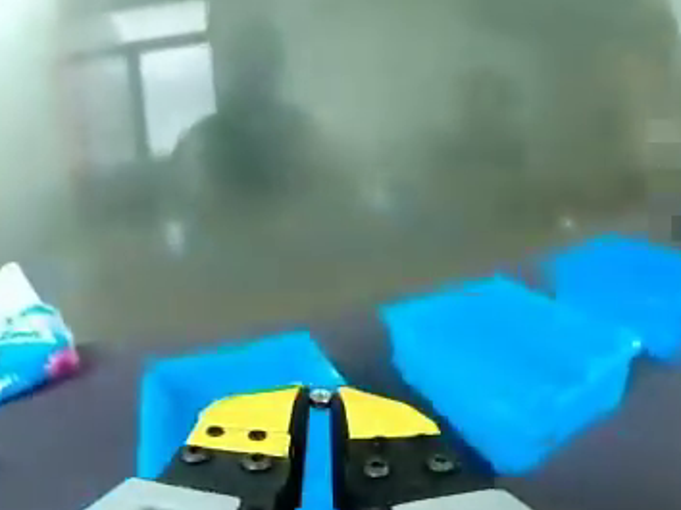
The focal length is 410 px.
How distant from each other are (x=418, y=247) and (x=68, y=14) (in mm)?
489

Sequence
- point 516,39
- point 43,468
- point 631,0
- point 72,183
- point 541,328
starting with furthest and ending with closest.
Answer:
point 631,0, point 516,39, point 72,183, point 541,328, point 43,468

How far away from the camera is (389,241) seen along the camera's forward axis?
482mm

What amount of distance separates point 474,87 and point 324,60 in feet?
0.652

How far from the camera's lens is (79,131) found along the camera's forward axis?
0.341m

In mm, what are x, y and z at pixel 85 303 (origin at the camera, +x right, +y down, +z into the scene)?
(-279, 59, 386)

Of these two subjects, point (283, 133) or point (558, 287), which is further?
point (283, 133)

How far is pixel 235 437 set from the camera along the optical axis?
7.7cm

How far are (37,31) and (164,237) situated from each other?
273 mm

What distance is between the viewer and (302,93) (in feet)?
1.329

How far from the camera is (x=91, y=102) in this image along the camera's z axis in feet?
1.105

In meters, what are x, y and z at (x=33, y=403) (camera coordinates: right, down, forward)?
(-0.273, 0.143, 0.274)

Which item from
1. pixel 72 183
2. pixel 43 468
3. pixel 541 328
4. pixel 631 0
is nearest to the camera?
pixel 43 468

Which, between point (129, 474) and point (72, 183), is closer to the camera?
point (129, 474)

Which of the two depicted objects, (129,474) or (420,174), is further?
(420,174)

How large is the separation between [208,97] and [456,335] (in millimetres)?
325

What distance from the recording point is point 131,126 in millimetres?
358

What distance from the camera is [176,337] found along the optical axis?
40.8 cm

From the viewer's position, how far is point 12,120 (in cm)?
31.0

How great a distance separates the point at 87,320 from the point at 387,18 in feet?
1.596

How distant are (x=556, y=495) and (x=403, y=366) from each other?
16.1cm

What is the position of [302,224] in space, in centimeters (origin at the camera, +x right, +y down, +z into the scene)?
(-4.1, -3.3, 44.2)

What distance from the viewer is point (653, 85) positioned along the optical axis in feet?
1.924
